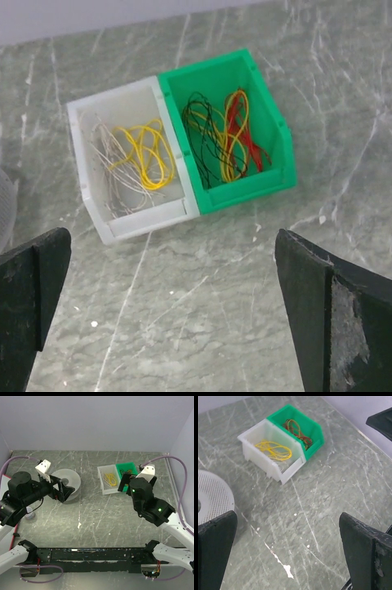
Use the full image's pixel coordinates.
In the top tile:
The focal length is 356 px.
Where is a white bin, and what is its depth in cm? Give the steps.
Location: (147, 229)
Endpoints: (106, 91), (149, 231)
Apparent span = sqrt((149 - 106)^2 + (231 - 91)^2) = 146 px
Physical span: about 18.5 cm
Distance = focal length * physical span / apparent span = 356 * 18.5 / 146 = 45.1 cm
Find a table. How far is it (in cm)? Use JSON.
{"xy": [364, 245], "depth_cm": 41.4}
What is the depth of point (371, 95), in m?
0.49
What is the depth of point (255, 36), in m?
0.56
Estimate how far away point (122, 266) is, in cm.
43.9
